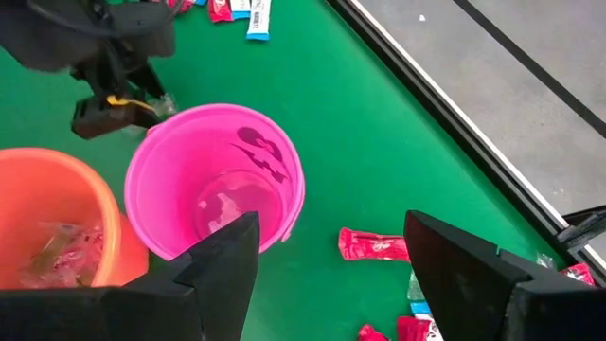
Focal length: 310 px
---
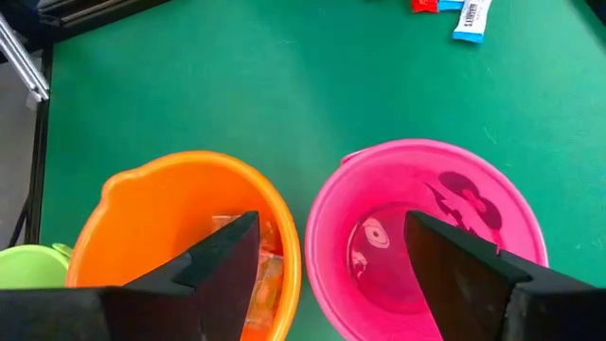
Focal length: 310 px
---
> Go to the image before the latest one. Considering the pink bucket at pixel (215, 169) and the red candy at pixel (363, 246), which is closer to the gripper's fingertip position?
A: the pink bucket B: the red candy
B
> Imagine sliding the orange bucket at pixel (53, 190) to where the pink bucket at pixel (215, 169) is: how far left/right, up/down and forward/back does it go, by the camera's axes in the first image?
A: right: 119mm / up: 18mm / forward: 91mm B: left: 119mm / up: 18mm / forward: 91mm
A
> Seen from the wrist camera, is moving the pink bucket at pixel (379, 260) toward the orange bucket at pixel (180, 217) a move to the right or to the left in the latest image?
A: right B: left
B
